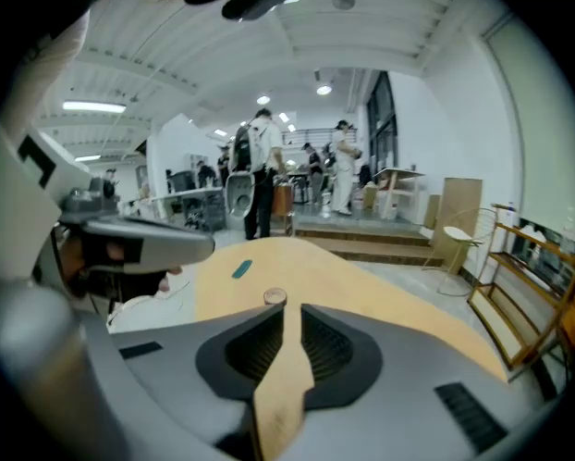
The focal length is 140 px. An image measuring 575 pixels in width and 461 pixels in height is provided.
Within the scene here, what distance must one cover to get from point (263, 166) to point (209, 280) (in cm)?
119.8

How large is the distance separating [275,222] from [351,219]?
112.1 cm

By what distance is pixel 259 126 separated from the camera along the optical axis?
1158 millimetres

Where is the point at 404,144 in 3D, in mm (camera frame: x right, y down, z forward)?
(2254, -1683, 1987)

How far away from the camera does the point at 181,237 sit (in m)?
0.096

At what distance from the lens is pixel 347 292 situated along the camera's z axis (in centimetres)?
33.7

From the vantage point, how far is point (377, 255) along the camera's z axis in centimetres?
124.3

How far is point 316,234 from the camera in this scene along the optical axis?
169.4 centimetres

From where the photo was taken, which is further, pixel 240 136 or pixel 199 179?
pixel 199 179

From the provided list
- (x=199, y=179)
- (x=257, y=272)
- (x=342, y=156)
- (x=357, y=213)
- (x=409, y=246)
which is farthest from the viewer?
(x=199, y=179)

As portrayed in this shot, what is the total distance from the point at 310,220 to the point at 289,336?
1.870m

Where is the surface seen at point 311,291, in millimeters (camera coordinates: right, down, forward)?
(66, 162, 352)

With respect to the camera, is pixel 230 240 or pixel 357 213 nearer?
pixel 230 240

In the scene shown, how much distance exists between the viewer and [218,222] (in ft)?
7.820

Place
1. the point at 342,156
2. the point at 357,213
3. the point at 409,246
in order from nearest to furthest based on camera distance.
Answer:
1. the point at 409,246
2. the point at 342,156
3. the point at 357,213

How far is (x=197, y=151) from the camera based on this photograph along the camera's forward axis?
13.001ft

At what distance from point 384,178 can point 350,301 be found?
8.995 feet

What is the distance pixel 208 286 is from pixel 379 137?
5.820 meters

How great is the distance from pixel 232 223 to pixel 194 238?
247.4cm

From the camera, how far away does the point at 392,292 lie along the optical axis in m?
0.310

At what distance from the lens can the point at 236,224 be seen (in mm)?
2381

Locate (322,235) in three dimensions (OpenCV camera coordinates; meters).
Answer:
(0.425, 0.062, 1.678)

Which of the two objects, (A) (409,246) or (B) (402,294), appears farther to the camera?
(A) (409,246)
